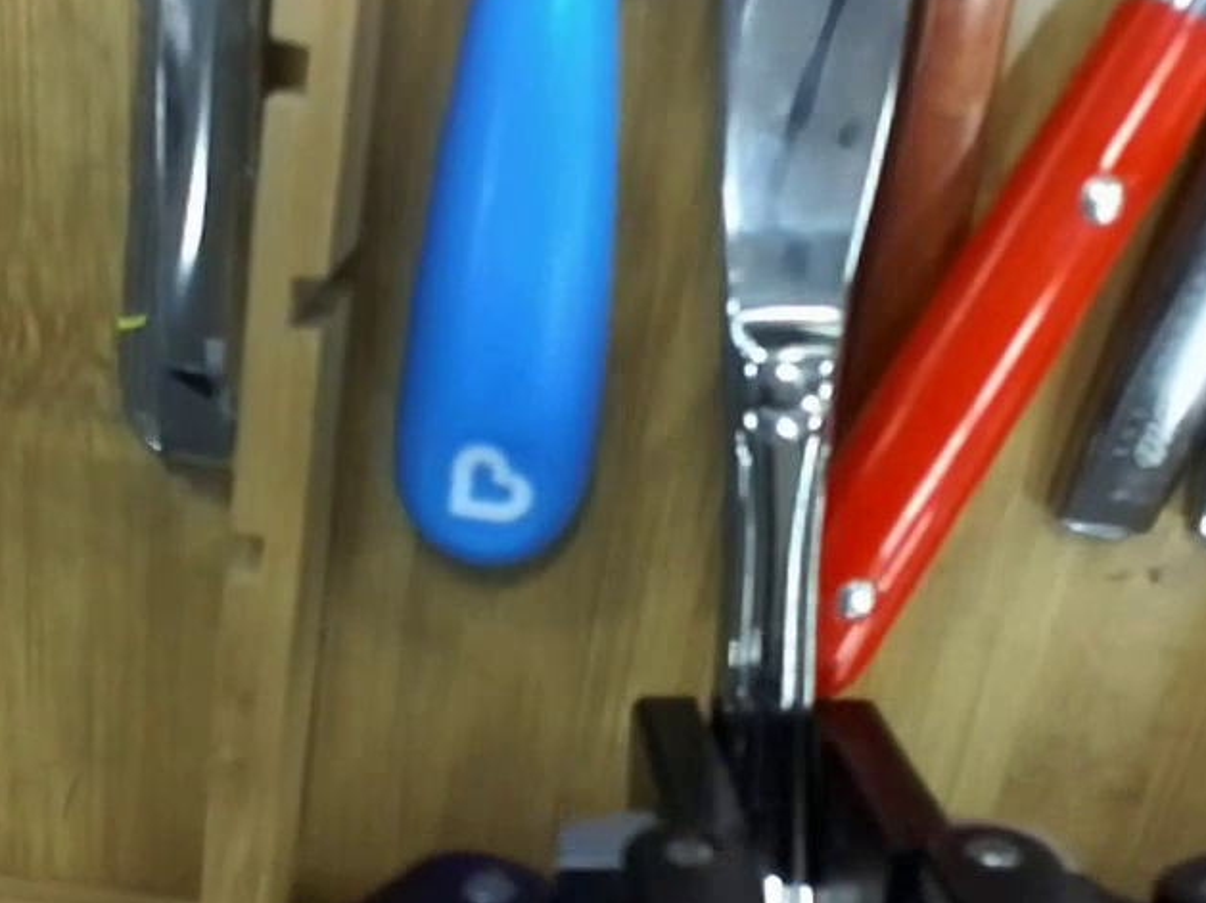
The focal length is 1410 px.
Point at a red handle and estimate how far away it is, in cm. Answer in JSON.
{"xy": [1003, 340], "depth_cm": 15.6}
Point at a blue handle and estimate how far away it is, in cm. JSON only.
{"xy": [509, 294], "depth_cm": 15.6}
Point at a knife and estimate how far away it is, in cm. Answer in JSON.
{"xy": [806, 177], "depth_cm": 14.9}
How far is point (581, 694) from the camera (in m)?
0.19
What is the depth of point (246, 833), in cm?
16.2
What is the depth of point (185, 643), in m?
0.19
